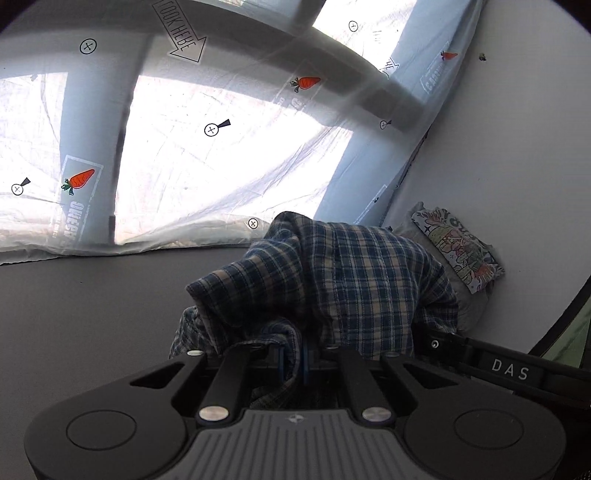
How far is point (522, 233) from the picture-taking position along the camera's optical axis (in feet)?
1.99

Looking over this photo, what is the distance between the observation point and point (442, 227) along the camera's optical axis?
0.66 m

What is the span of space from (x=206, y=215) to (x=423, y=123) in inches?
28.52

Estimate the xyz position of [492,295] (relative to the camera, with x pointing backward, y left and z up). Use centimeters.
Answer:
(-70.0, -61.9, -8.0)

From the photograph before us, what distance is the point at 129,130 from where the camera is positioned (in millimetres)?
371

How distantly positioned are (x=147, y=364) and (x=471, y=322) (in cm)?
76.4

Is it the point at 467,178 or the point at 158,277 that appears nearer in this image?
the point at 158,277

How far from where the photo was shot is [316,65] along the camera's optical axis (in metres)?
0.46

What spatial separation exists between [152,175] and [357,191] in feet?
1.93

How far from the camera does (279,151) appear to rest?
0.58 metres

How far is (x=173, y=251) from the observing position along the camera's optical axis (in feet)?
1.96

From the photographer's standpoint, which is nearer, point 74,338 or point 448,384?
point 448,384

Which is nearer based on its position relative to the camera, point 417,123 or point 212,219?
point 212,219

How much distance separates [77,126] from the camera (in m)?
0.30

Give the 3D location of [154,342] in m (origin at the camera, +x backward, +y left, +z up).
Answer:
(-0.405, 0.233, -0.121)

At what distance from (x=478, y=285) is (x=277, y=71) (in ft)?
2.21

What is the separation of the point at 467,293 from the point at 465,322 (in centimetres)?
8.8

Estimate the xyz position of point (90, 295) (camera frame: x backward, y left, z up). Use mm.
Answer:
(-409, 380, -49)

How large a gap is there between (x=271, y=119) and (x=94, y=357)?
0.55 m

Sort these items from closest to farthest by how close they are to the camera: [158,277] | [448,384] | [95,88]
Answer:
[448,384]
[95,88]
[158,277]

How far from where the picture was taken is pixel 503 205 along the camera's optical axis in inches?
25.26

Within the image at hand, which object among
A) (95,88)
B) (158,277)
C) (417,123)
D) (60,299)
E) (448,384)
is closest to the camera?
(448,384)

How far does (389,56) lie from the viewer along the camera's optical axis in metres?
0.51
